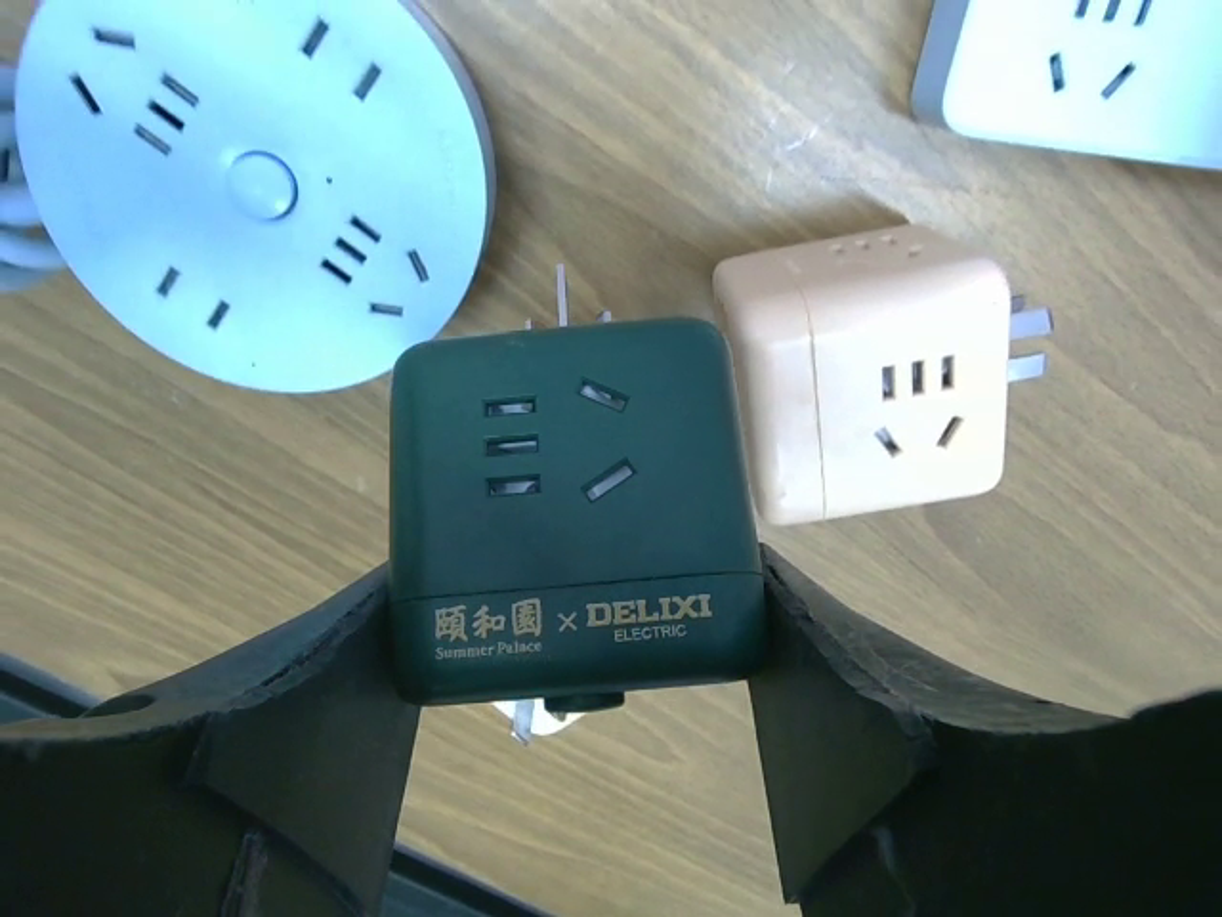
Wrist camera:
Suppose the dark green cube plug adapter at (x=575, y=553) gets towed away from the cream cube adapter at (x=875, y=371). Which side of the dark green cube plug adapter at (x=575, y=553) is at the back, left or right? right
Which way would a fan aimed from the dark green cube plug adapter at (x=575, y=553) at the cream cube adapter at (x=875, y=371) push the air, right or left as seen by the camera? right
